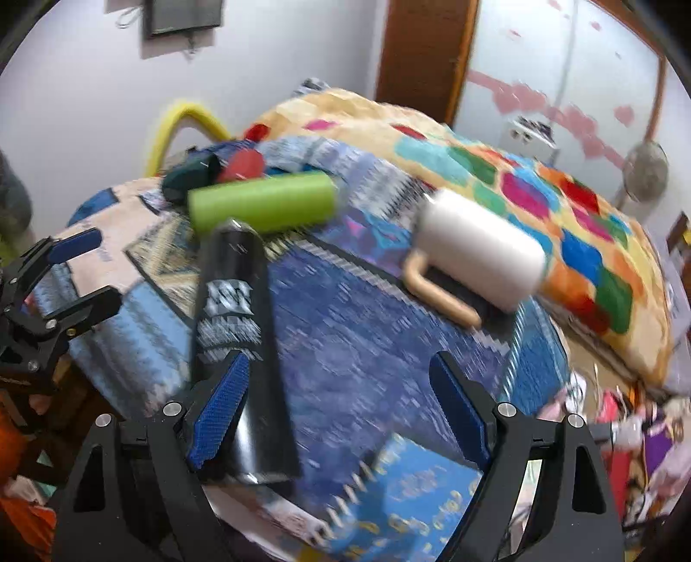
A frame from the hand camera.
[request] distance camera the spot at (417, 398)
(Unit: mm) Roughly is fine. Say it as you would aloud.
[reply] one hundred eighty-nine millimetres
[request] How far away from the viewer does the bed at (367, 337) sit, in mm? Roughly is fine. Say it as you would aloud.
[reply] two hundred twenty-two millimetres
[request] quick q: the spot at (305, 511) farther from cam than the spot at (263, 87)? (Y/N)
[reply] N
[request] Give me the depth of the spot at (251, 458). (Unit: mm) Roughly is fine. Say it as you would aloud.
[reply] ninety-five millimetres
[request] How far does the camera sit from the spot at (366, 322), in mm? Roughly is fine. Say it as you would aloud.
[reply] two hundred thirty-two millimetres
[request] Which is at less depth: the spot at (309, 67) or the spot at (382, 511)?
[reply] the spot at (382, 511)
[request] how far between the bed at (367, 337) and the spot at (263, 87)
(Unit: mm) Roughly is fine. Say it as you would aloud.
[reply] one thousand seven hundred thirty-four millimetres
